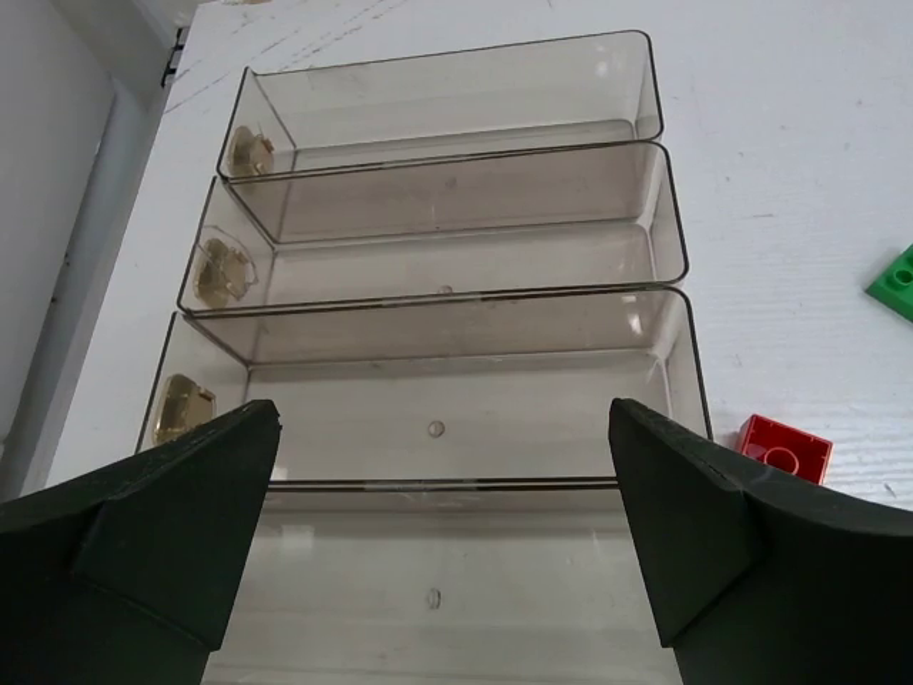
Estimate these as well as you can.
Cropping away the upper part of the picture bit by bit, which of the red lego located at (796, 453) or the green brick located at (892, 288) is the last to remain? Answer: the red lego
Would shifting the gripper to the left, as the camera sees it, shrink its sideways misalignment with the green brick located at (892, 288)? Answer: no
